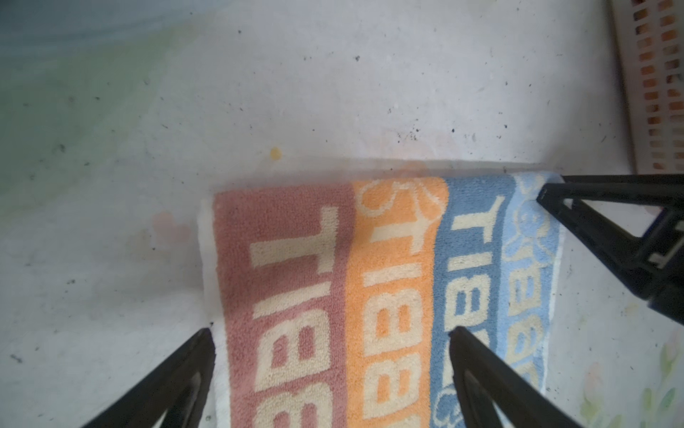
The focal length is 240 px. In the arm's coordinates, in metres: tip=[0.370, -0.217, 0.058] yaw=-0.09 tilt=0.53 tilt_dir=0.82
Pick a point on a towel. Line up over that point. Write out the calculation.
Towel: at (347, 272)
Where the gripper would land: (306, 302)
Error right in the picture ≈ 0.024 m
Error up in the picture ≈ 0.013 m
Picture right, in the arm's axes = (cos(yaw), sin(yaw)) = (cos(-0.09), sin(-0.09)) = (0.996, -0.090)
Picture up, in the arm's axes = (-sin(yaw), cos(yaw)) = (0.090, 0.996)
Move = error right * picture right + error up * picture up = 0.024 * (0.996, -0.090) + 0.013 * (0.090, 0.996) = (0.025, 0.011) m
Target = tip + move = (0.370, -0.217) + (0.025, 0.011) = (0.395, -0.206) m
Length of the move = sqrt(0.025^2 + 0.011^2) = 0.027 m
Lined up before the move (within 0.02 m)? 0.027 >= 0.02, so no
